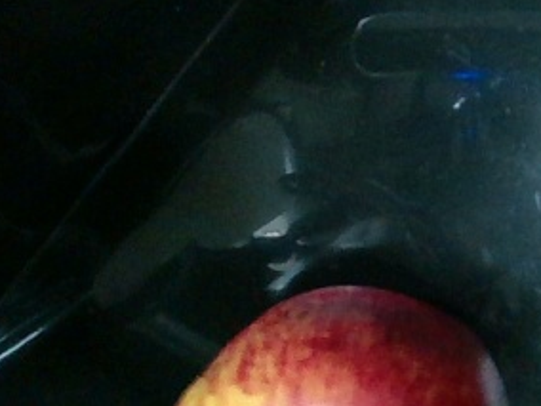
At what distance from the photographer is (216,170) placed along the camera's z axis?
7.17 inches

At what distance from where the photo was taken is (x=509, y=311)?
168mm

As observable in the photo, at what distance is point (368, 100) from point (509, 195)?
0.039 meters

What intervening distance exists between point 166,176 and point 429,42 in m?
0.071

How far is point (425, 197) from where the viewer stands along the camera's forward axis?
16.9 centimetres

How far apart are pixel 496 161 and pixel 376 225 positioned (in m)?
0.032

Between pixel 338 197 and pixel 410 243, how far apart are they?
20 mm

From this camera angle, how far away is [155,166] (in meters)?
0.186

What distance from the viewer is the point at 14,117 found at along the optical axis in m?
0.137

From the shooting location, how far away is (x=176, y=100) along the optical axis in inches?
7.13

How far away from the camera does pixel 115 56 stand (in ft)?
0.484

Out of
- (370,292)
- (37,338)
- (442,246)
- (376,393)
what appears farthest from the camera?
(37,338)

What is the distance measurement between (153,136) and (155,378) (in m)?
0.063

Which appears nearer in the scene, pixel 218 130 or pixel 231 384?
pixel 231 384

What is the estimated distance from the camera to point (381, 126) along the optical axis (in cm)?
16.9

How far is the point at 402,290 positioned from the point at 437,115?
0.043m

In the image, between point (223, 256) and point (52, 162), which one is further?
point (223, 256)

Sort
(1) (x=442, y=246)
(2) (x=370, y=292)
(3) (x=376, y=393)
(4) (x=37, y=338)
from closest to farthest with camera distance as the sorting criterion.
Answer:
(3) (x=376, y=393) → (2) (x=370, y=292) → (1) (x=442, y=246) → (4) (x=37, y=338)

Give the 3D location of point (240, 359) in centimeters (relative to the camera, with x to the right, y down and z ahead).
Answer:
(-0.5, 2.8, 13.3)

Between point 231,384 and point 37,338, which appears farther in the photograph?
point 37,338

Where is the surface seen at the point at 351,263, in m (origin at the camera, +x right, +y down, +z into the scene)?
(0.020, 0.015, 0.177)

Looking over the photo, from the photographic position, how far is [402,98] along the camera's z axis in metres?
0.166

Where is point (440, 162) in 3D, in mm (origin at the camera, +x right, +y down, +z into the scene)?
(39, -9, 166)
